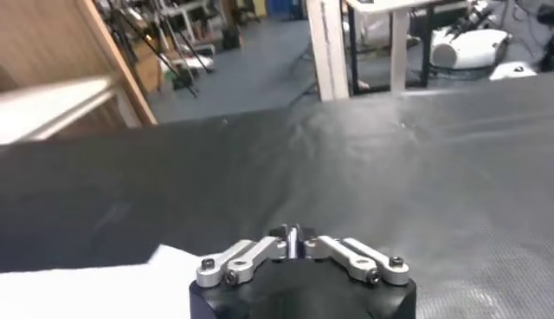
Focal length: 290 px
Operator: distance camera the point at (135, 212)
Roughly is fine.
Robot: 34cm.
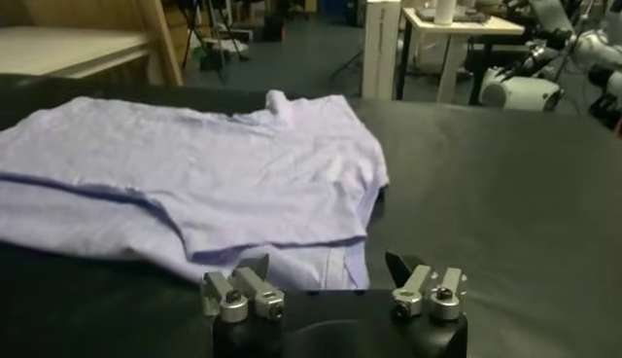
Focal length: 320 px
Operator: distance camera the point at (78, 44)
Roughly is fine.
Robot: 104cm.
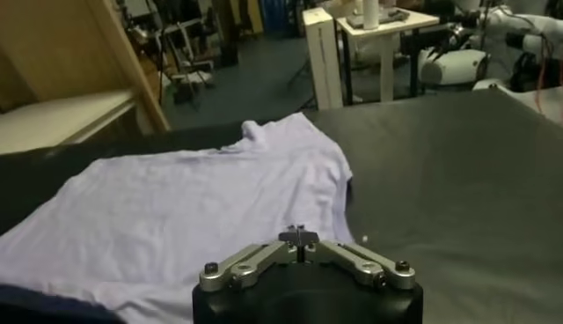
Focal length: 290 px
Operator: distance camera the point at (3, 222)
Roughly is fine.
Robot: 51cm.
